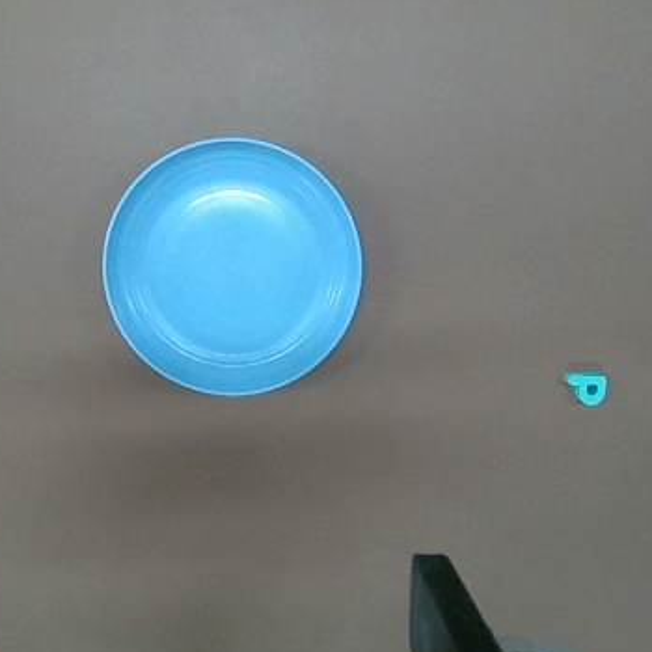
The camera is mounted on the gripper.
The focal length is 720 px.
[INFO] remaining gripper advance to the sky-blue plate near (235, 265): 16.1 inches
[INFO] wrist frame vert delta from the gripper's centerline to the sky-blue plate: 2.1 inches up
